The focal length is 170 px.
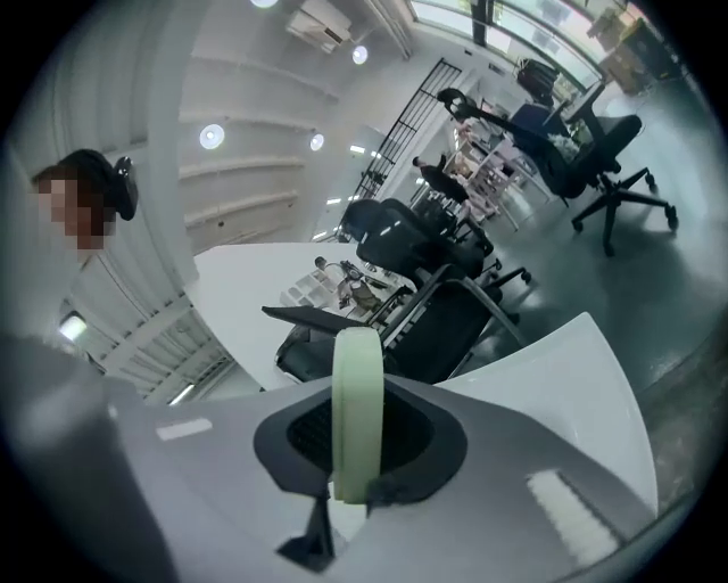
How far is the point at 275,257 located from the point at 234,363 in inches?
109.24

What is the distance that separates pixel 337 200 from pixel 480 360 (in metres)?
7.208

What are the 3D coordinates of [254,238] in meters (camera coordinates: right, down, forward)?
(-4.511, -1.971, 6.030)

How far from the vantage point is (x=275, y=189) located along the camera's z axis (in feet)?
18.059

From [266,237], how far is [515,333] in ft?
27.735

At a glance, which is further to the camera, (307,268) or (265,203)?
(265,203)

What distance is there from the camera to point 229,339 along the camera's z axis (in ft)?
4.472

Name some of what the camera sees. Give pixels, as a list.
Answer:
- dish (355, 387)

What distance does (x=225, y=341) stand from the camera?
4.389 feet

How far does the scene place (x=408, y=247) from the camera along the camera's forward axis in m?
0.881

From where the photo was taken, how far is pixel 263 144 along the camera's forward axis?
12.344 ft

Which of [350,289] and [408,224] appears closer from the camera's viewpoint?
[408,224]

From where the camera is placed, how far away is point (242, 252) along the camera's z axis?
9.388 feet

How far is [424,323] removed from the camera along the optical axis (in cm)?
79.2

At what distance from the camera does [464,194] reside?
2265 mm

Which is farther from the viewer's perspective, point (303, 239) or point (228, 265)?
point (303, 239)

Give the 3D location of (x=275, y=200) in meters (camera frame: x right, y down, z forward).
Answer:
(-3.482, -3.331, 5.726)

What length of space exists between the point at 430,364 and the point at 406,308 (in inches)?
8.89
